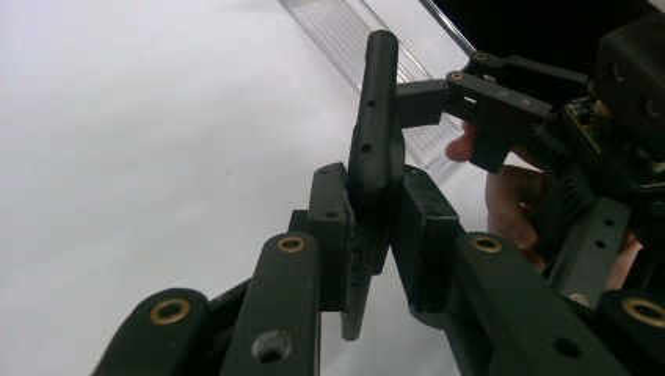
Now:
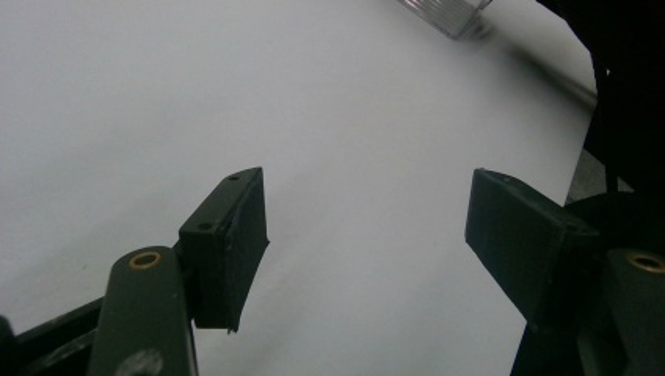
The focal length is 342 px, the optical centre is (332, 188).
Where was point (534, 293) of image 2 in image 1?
on the gripper
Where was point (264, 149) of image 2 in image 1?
hidden
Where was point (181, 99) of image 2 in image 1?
[119, 245]
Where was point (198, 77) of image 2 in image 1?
[144, 217]
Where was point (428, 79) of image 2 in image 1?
hidden
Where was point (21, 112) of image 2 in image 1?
out of view
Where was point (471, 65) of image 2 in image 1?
hidden
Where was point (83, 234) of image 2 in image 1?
out of view
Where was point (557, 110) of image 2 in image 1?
hidden
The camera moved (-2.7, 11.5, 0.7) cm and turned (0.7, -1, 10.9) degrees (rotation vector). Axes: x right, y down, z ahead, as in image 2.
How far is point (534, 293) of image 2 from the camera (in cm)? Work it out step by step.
In image 1: it moves with the camera, so can't triangulate
Depth ≈ 7.8 cm
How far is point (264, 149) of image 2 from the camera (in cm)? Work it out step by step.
In image 1: hidden, so can't triangulate
Depth ≈ 20.3 cm
